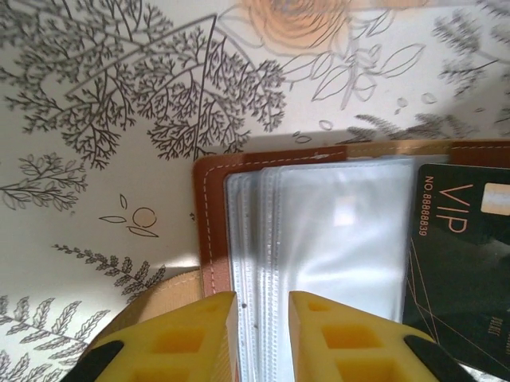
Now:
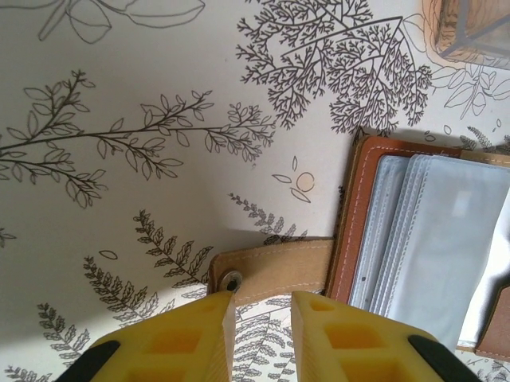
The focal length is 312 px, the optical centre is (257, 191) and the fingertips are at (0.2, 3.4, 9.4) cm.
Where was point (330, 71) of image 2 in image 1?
[135, 97]
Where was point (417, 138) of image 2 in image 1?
[281, 143]
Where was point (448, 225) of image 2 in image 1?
[332, 236]
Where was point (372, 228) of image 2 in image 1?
[238, 252]
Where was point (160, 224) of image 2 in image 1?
out of view
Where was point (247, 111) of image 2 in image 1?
[43, 161]
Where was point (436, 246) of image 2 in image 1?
[321, 260]
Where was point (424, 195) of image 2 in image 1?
[283, 211]
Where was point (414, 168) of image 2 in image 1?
[264, 184]
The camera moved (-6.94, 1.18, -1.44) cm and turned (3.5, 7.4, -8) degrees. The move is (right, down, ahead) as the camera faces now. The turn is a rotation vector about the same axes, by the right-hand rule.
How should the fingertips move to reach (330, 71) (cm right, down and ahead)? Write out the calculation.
Match in image 1: (135, 97)
Lens distortion: small
Without the rotation = (135, 97) rotated by (-3.5, -7.4, 8) degrees = (103, 93)
Shift in x = 103 - 330 = -227 px
Pixels from centre = 103 - 257 = -154 px
Depth = (focal length * move right - pixels from centre * move ahead) / shift = (312 * (-6.94) - (-154) * (-1.44)) / (-227) = (-2165.28 - 221.76) / (-227) = -2387.04 / (-227) = 10.5 cm
Right of the camera = (x - centre x) * depth / focal length = (330 - 257) * 10.5 / 312 = 2.5 cm
Down from the camera = (y - centre y) * depth / focal length = (71 - 191) * 10.5 / 312 = -4.0 cm
Offset = (right, down, depth) - fingertips = (2.5, -4.0, 10.5) - (0.2, 3.4, 9.4) = (2.3, -7.4, 1.1) cm
Between the fingers? no
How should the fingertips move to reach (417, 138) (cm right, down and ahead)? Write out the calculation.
Match in image 1: (281, 143)
Lens distortion: small
Without the rotation = (281, 143) rotated by (-3.5, -7.4, 8) degrees = (246, 163)
Shift in x = 246 - 417 = -171 px
Pixels from centre = 246 - 257 = -11 px
Depth = (focal length * move right - pixels from centre * move ahead) / shift = (312 * (-6.94) - (-11) * (-1.44)) / (-171) = (-2165.28 - 15.84) / (-171) = -2181.12 / (-171) = 12.8 cm
Right of the camera = (x - centre x) * depth / focal length = (417 - 257) * 12.8 / 312 = 6.6 cm
Down from the camera = (y - centre y) * depth / focal length = (138 - 191) * 12.8 / 312 = -2.2 cm
Offset = (right, down, depth) - fingertips = (6.6, -2.2, 12.8) - (0.2, 3.4, 9.4) = (6.4, -5.6, 3.4) cm
Between the fingers? no
